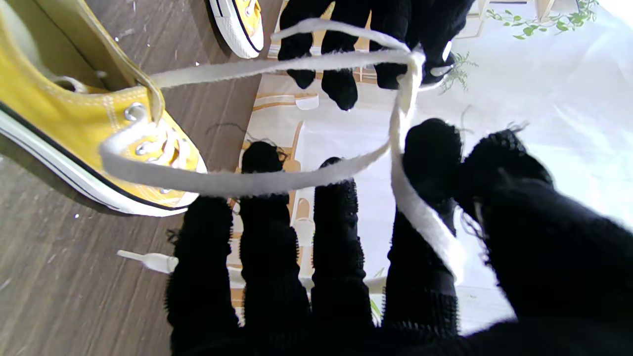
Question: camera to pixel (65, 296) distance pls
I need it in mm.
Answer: 197 millimeters

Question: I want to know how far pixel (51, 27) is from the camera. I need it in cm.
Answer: 14.8 centimeters

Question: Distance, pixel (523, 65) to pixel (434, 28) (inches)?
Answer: 23.5 inches

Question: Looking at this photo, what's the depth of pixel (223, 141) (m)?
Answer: 0.426 meters

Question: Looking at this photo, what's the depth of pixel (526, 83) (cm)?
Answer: 56.9 centimeters

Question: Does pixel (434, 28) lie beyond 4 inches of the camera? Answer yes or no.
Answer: Yes

